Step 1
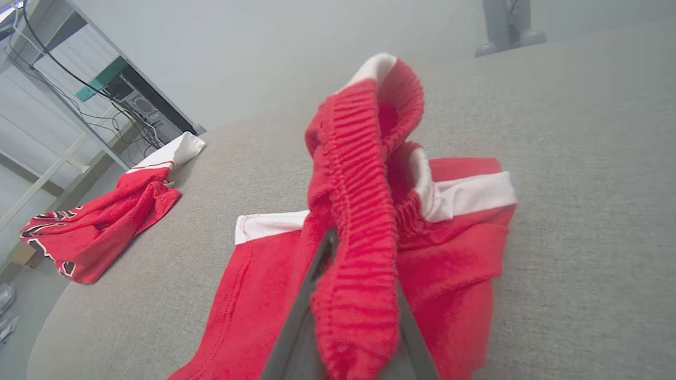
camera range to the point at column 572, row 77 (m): 0.214
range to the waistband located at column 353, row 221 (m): 0.081
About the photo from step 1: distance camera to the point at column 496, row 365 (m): 0.123
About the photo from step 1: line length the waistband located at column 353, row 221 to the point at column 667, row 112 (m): 0.207
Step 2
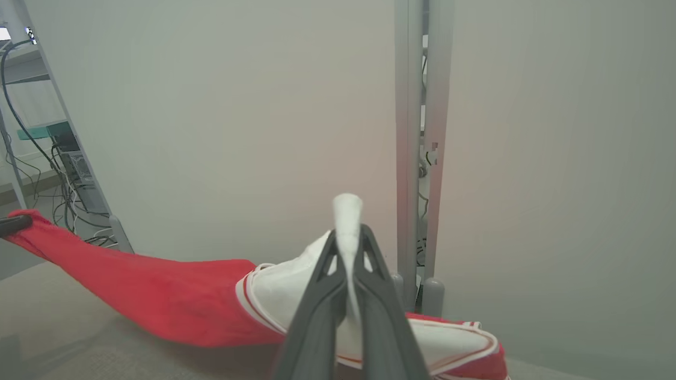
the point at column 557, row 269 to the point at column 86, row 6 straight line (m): 1.001
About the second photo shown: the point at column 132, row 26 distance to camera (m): 0.607
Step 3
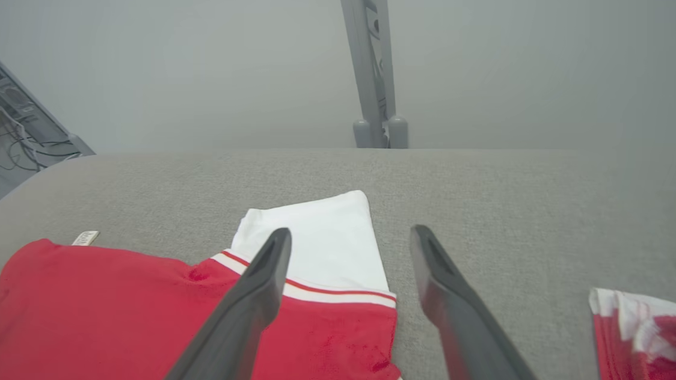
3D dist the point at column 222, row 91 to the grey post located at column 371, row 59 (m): 0.333
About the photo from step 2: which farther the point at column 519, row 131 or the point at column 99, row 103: point at column 99, row 103
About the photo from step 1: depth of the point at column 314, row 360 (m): 0.059
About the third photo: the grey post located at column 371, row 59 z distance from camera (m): 0.528
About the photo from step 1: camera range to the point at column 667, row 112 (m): 0.160
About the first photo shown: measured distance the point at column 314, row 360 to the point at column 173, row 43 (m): 0.920
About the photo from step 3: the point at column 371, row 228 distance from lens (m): 0.250
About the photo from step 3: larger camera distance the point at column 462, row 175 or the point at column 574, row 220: point at column 462, row 175
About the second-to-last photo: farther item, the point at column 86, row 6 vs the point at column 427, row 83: point at column 86, row 6
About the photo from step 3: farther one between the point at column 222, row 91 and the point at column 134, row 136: point at column 134, row 136
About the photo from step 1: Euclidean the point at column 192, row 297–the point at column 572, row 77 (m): 0.352
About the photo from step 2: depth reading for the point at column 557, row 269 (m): 0.401
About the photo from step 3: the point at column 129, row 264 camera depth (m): 0.267
